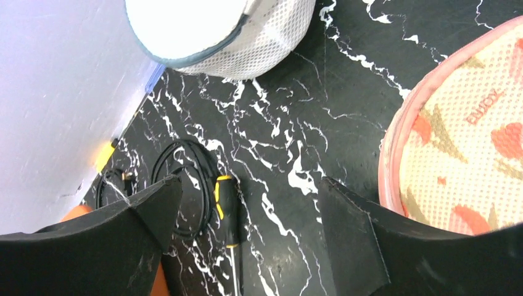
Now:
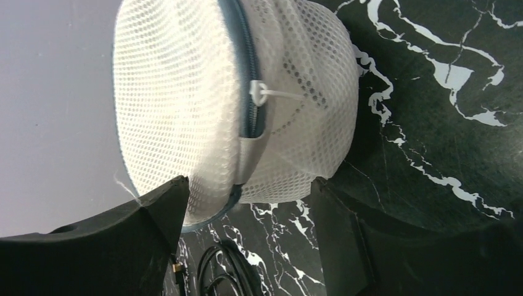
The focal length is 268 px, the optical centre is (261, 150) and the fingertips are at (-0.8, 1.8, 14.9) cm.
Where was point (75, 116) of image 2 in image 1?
out of view
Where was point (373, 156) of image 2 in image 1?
[317, 48]
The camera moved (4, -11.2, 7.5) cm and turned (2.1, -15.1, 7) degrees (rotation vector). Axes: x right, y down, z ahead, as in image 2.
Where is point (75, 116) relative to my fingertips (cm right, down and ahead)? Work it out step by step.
In image 1: out of view, so can't triangulate
Depth ≈ 30.1 cm
Right of the camera ≈ -21.2 cm
Down from the camera ≈ -3.9 cm
Offset = (right, down, depth) - fingertips = (-21.2, -3.9, 30.1) - (-0.8, 1.8, 14.9) = (-20.4, -5.7, 15.2) cm
Between the fingers? no
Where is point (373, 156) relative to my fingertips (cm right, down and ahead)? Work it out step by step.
In image 1: (317, 48)
Lens distortion: small
With the camera's turn undone = (317, 48) rotated by (-2.1, 15.1, -7) degrees = (381, 40)
Disparity in y = 40 - 156 = -116 px
Pixels from centre = 40 - 150 = -110 px
Depth = (focal length × move down - pixels from centre × move ahead) / disparity = (268 × (-11.2) - (-110) × 7.5) / (-116) = (-3001.6 - (-825)) / (-116) = -2176.6 / (-116) = 18.8 cm
Right of the camera = (x - centre x) × depth / focal length = (373 - 261) × 18.8 / 268 = 7.9 cm
Down from the camera = (y - centre y) × depth / focal length = (156 - 150) × 18.8 / 268 = 0.4 cm
Offset = (right, down, depth) - fingertips = (7.9, 0.4, 18.8) - (-0.8, 1.8, 14.9) = (8.7, -1.4, 3.9) cm
Between the fingers? no
